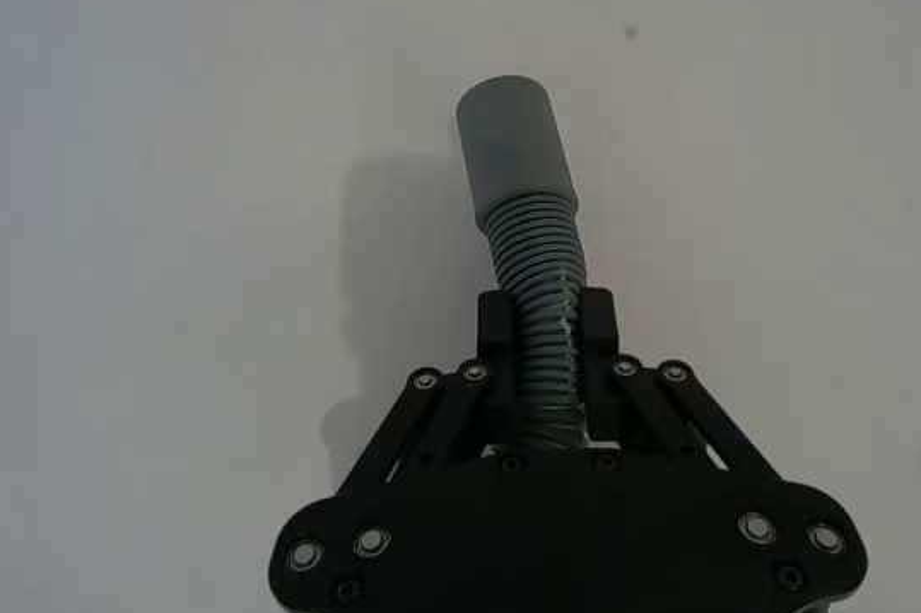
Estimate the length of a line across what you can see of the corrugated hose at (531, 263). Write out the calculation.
Physical span ≈ 2.4 cm
Endpoints: (494, 270), (583, 255)
Span in pixels = sqrt((583 - 494)^2 + (270 - 255)^2) = 90 px
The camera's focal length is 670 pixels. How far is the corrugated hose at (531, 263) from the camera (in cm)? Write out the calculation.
Distance = focal length * physical span / span in pixels = 670 * 2.4 / 90 = 17.9 cm
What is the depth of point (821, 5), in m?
0.24
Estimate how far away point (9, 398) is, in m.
0.17
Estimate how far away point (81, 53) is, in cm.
22.6
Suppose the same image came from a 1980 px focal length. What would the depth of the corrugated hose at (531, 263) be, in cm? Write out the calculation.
Distance = focal length * physical span / span in pixels = 1980 * 2.4 / 90 = 52.8 cm
